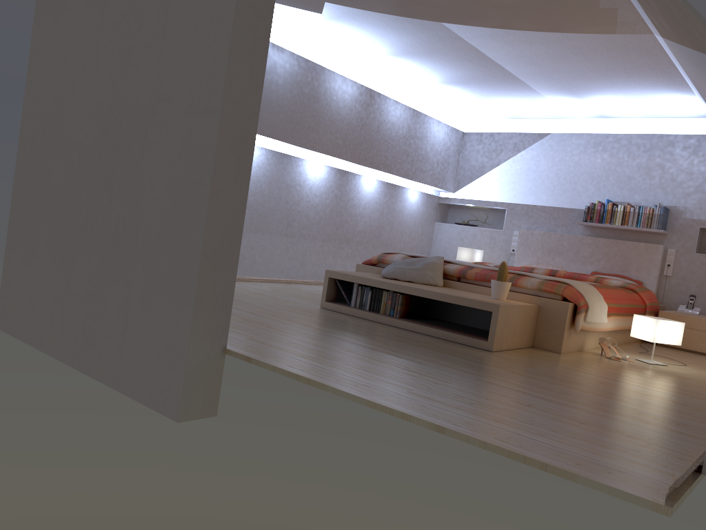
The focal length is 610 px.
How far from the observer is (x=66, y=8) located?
3575mm

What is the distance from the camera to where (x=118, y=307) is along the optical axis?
9.97 ft

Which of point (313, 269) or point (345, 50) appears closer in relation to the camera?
point (345, 50)

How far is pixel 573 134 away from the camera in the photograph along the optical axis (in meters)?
7.34

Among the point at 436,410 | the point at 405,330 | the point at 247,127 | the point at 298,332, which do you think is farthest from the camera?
the point at 405,330

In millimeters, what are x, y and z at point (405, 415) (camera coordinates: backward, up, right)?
(-2193, -540, 187)

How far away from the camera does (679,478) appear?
1.76 meters

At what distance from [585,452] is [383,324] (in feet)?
7.99

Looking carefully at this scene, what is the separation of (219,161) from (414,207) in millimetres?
5537

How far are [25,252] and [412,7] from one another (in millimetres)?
3233

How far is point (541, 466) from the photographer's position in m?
1.87

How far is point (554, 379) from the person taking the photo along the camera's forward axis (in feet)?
10.7

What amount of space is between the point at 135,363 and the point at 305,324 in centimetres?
122

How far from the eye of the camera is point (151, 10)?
301 centimetres

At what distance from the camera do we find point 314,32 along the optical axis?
5.58 m

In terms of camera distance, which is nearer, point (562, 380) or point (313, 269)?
point (562, 380)

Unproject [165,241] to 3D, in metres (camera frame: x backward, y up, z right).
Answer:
(-2.82, 0.11, -0.86)

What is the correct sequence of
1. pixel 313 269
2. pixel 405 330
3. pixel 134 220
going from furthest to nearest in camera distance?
pixel 313 269, pixel 405 330, pixel 134 220

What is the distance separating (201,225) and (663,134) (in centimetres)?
588

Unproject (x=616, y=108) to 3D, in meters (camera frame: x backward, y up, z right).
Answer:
(-6.63, 1.69, 2.85)

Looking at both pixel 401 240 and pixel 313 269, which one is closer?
pixel 313 269

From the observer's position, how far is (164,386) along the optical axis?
2.76m

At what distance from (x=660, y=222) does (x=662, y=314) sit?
1.22 metres
